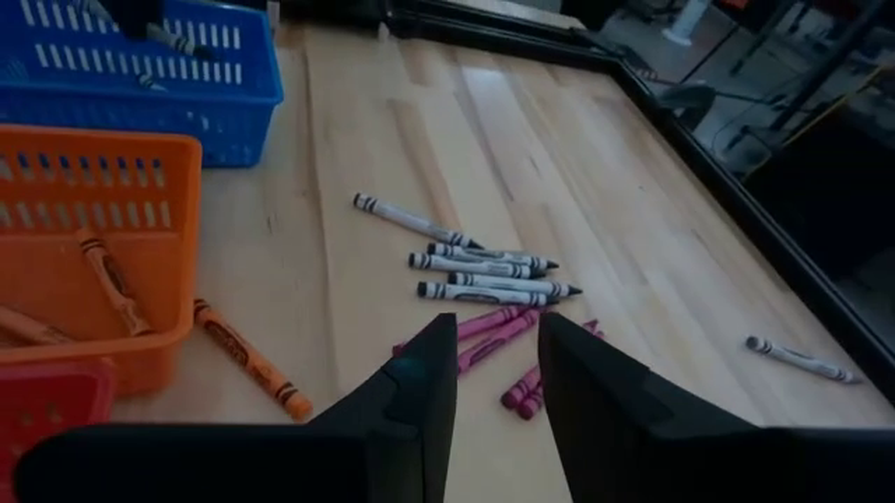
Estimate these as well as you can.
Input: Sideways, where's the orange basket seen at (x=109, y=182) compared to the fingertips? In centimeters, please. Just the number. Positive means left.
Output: +17.4
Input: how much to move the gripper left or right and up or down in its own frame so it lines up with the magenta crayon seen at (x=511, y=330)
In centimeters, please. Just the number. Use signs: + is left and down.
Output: (-2.2, +7.8)
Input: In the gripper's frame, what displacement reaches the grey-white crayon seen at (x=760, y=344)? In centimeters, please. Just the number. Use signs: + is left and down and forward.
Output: (-20.6, +11.7, +18.1)
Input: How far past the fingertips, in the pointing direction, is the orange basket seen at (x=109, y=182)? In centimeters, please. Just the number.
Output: 11.6
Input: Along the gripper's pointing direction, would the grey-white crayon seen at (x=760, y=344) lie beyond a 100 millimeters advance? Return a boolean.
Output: true
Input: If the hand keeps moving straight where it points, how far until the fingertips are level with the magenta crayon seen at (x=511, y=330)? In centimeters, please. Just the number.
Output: 13.5
